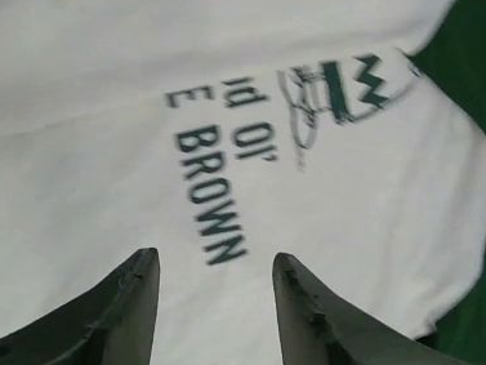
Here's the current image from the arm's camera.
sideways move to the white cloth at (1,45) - 0.12 meters to the left
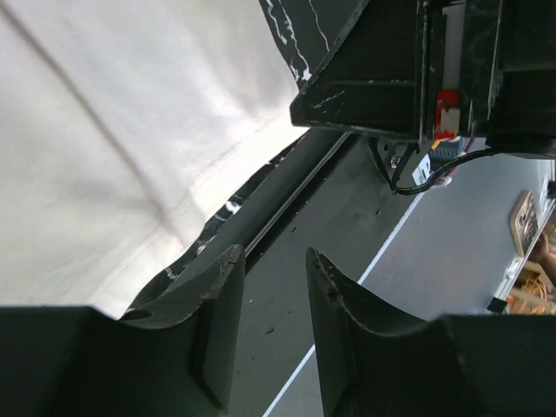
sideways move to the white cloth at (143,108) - 0.07 meters to the left
